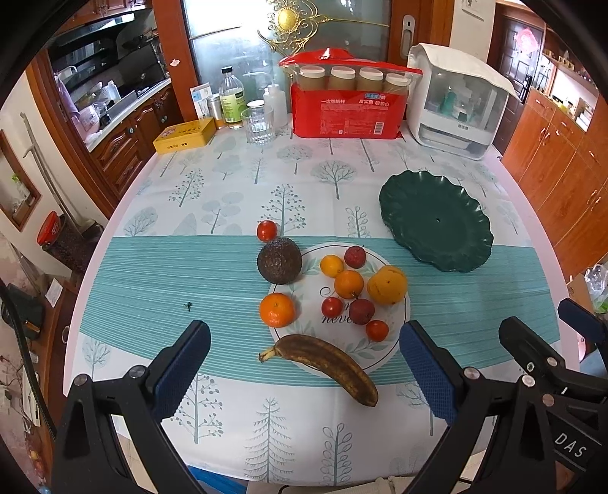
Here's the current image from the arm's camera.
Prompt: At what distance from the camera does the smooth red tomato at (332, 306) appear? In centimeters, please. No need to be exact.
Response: Roughly 30 cm.

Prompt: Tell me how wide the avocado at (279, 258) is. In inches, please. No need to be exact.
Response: Somewhere near 2 in.

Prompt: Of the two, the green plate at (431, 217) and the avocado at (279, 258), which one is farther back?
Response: The green plate, it's more distant.

